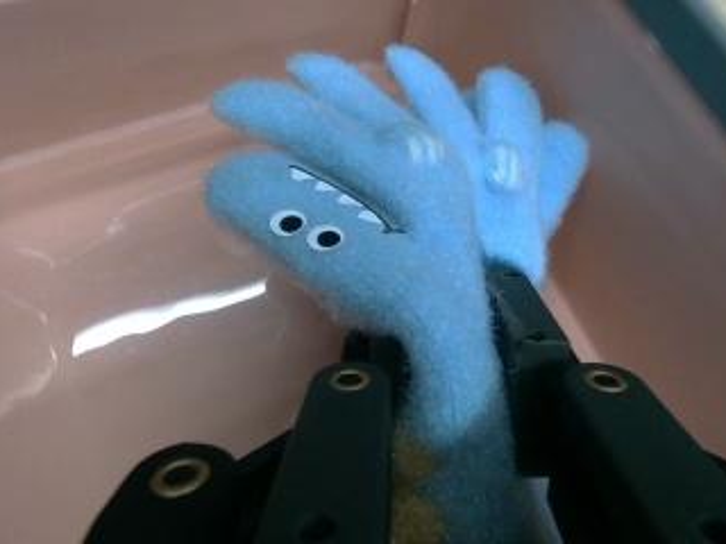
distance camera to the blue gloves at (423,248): 3.6 in
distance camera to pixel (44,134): 6.3 in
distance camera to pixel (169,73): 6.3 in
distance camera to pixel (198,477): 2.3 in
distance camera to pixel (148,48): 5.9 in
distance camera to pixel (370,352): 3.5 in
